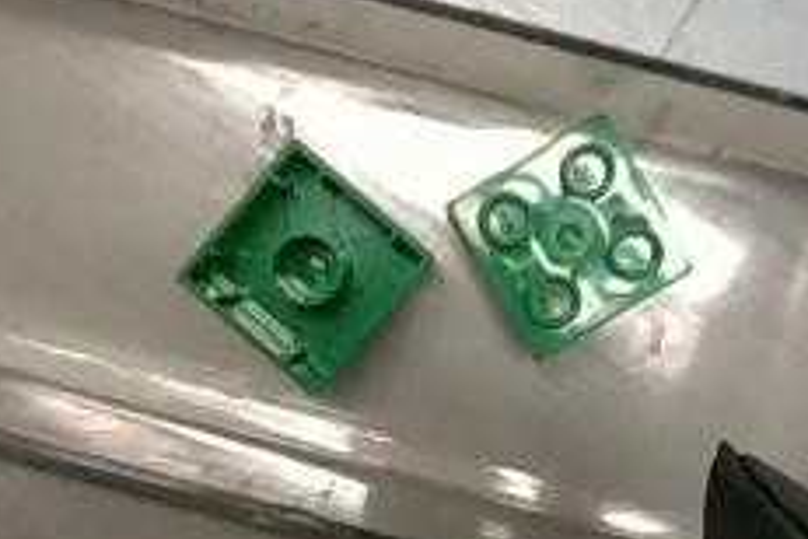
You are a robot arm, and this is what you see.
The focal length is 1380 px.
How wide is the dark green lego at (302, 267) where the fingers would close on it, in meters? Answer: Approx. 0.032 m.
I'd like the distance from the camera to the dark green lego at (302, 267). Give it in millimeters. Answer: Approx. 240 mm.
